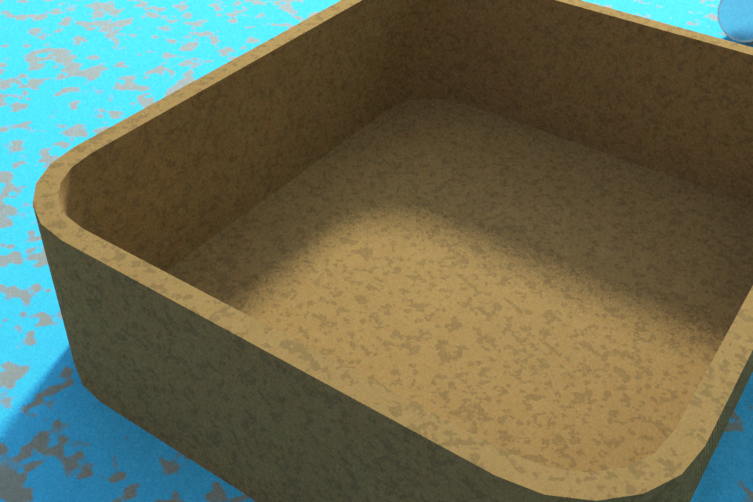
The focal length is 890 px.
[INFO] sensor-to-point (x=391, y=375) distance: 30.6 cm.
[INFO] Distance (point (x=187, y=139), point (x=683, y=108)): 21.2 cm.
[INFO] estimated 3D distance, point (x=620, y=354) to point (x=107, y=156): 19.0 cm.
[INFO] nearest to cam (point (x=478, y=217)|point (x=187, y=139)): Point (x=187, y=139).
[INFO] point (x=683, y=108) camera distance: 38.7 cm.
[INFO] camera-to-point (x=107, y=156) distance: 29.5 cm.
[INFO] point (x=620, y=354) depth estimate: 31.7 cm.
